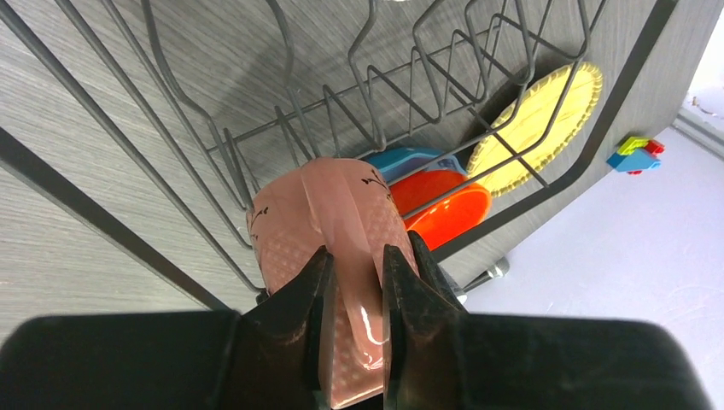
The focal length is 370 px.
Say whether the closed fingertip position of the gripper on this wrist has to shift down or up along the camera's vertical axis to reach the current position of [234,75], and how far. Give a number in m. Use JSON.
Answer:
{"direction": "up", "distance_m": 0.091}

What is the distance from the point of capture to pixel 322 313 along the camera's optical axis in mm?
81

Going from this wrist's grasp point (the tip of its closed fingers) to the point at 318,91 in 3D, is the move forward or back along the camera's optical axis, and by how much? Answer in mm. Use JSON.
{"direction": "forward", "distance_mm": 93}

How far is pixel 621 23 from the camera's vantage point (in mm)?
361

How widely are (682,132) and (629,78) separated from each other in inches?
14.97

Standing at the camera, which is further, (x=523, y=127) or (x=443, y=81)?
(x=523, y=127)

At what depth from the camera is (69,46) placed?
6.26 inches

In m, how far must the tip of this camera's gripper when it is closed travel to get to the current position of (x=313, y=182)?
0.033

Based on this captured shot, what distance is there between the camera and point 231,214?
28.5 cm

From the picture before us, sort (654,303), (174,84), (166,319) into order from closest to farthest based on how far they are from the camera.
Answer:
(166,319) → (174,84) → (654,303)

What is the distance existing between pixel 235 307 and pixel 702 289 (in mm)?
774

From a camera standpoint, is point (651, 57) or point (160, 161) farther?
point (651, 57)

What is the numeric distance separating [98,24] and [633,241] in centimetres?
85.9

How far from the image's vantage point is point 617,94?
477 mm

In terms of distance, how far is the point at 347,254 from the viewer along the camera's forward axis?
139 millimetres

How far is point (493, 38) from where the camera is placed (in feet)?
0.944

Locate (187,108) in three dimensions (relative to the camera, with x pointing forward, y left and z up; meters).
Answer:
(0.207, 0.098, 0.055)

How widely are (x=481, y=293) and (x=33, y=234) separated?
0.798m

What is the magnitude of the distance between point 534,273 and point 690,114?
41.3 centimetres

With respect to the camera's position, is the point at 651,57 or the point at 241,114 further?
the point at 651,57

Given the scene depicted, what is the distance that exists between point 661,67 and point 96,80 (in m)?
0.623

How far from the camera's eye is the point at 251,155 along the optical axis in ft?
0.827

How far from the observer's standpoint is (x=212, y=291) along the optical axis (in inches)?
13.67

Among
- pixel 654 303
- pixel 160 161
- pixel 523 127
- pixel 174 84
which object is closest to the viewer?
pixel 174 84

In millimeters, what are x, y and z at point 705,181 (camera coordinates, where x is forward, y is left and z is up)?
(676, -637, 45)

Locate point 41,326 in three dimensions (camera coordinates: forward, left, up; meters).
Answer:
(0.034, 0.030, -0.011)

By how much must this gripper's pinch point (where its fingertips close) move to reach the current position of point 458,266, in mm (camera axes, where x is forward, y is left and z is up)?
(525, -179, -93)
